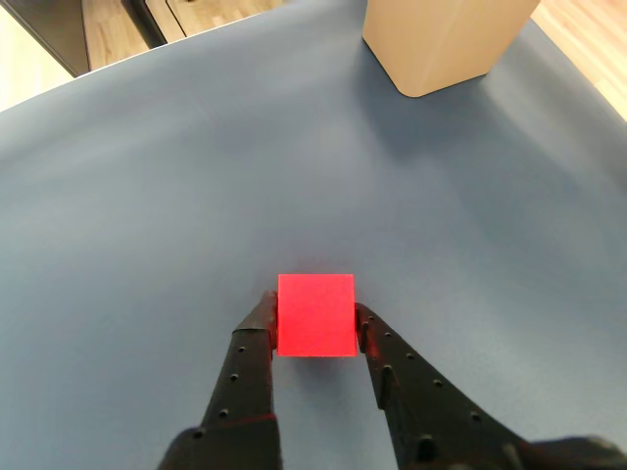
(1) How far does pixel (522, 383) lie from the point of view of this shot, in cm?
Solution: Relative to the camera, pixel (522, 383) sits at a depth of 15.8cm.
(2) What's nearer the camera in this picture, pixel (379, 56) or pixel (186, 423)?
Solution: Looking at pixel (379, 56) and pixel (186, 423), the camera sits closer to pixel (186, 423).
(3) What depth would a depth sensor at the camera report for pixel (577, 399), in cm?
Solution: In camera coordinates, pixel (577, 399) has a depth of 15.5cm.
(4) From where this photo was taken, how far away is pixel (302, 340), in cm?
Solution: Pixel (302, 340) sits 13.6cm from the camera.
(5) how far away is pixel (450, 64) from the camera in this shot
(in cm)
Solution: The camera is separated from pixel (450, 64) by 18.9cm.
